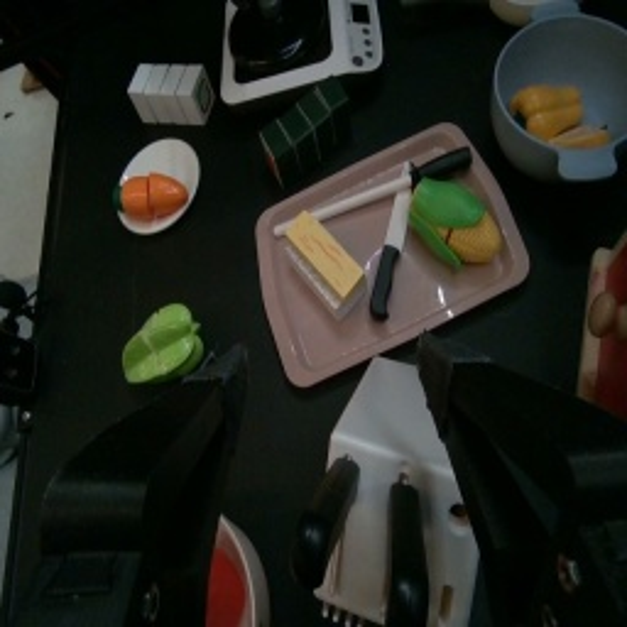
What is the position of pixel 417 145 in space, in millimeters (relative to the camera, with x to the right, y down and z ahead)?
(102, -124, 383)

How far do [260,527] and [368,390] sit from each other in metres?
0.133

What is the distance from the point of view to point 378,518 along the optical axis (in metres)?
0.167

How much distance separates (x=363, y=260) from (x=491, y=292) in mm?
110

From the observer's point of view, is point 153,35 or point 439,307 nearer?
point 439,307

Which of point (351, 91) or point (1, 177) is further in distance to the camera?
point (1, 177)

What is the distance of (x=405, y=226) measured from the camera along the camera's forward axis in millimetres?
350

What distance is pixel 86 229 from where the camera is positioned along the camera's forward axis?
44.8cm

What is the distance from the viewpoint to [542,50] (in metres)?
0.354

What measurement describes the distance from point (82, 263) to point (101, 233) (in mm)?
33

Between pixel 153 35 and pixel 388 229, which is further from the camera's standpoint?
pixel 153 35

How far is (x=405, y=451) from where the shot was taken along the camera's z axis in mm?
165

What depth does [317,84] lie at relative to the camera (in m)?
0.400

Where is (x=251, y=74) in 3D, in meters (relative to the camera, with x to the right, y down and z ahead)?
(-0.073, -0.201, 0.434)

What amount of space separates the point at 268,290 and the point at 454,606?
0.247m

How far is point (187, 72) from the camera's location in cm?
45.2

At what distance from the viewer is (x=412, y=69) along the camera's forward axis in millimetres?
433

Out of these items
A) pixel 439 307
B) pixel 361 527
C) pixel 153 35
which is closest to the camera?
pixel 361 527

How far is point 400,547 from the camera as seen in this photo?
0.409 ft

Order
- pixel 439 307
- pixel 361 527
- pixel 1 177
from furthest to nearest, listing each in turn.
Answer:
pixel 1 177 > pixel 439 307 > pixel 361 527

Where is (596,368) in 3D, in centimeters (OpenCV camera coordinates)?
(19.8, 3.0, 26.9)

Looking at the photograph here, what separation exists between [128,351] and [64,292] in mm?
141

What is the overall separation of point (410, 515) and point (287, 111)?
34.3 cm
